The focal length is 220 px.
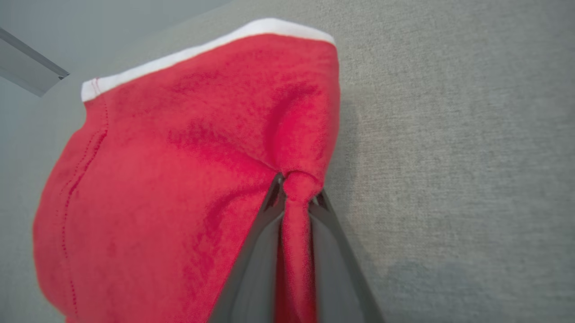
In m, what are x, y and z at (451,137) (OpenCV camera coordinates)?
(0.082, -0.012, 0.106)

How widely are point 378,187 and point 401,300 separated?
0.049 m

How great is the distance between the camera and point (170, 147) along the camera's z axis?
0.150m

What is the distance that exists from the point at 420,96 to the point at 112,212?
0.209m

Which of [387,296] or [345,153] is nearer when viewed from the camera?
[387,296]

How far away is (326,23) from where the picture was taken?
0.167 m

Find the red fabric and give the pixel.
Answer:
(188, 170)

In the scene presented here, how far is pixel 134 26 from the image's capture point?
590mm

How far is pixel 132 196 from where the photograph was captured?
14.8 centimetres

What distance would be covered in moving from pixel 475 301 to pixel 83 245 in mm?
224

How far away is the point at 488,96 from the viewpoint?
10.7 centimetres

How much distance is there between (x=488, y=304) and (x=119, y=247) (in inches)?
7.63

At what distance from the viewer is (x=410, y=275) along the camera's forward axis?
0.301 feet

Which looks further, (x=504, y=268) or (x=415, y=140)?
(x=415, y=140)

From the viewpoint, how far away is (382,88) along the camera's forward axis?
0.423 feet

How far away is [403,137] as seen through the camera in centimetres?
11.4

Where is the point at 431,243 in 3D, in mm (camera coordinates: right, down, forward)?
(63, 36, 93)
